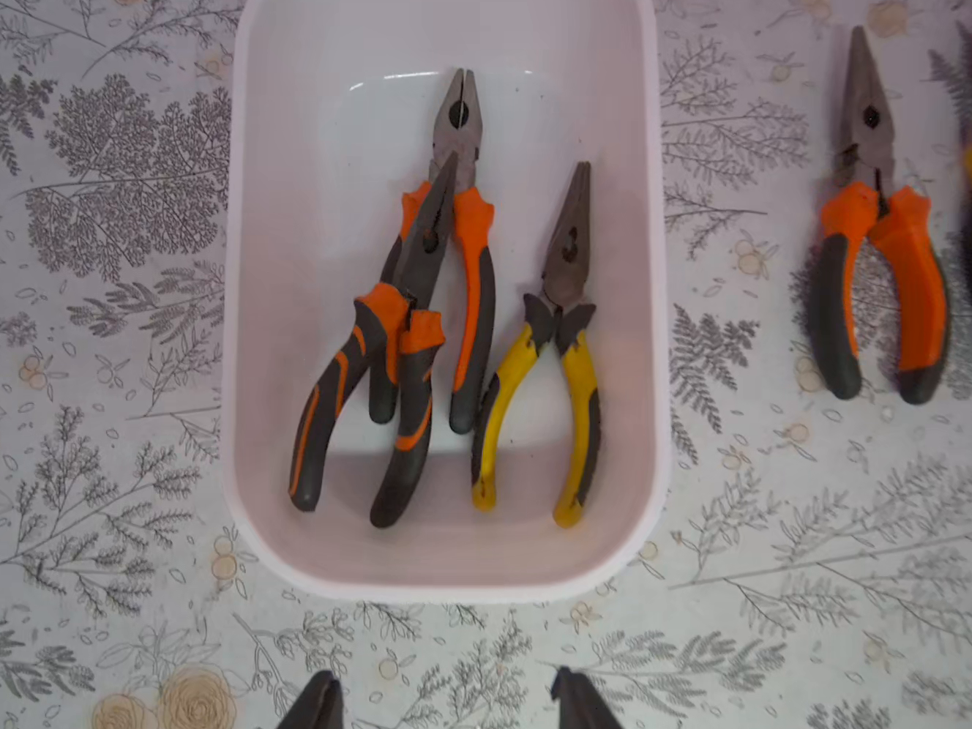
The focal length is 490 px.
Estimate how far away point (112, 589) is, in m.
0.241
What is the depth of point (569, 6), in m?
0.208
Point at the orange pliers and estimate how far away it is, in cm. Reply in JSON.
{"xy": [858, 216], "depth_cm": 21.9}
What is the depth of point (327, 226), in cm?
24.6
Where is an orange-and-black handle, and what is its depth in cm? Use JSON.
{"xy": [380, 310], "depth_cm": 21.0}
